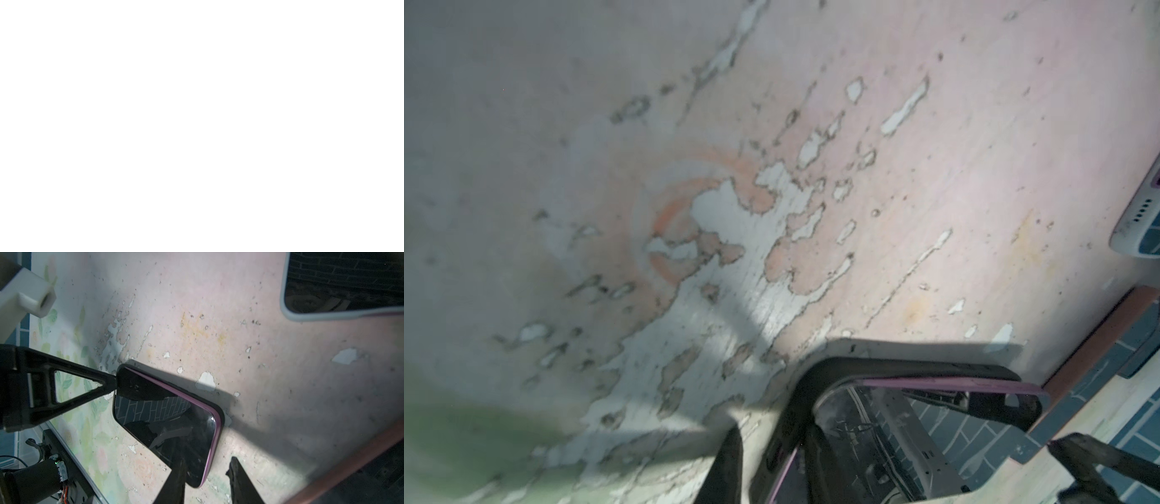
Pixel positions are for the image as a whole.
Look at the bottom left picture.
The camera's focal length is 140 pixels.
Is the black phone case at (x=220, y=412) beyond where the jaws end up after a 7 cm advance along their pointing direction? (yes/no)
no
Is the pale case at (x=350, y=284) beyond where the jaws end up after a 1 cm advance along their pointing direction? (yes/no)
yes
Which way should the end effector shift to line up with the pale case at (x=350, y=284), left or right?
right
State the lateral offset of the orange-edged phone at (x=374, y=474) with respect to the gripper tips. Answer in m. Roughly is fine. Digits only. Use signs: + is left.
-0.10
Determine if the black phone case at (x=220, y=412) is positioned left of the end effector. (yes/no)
no
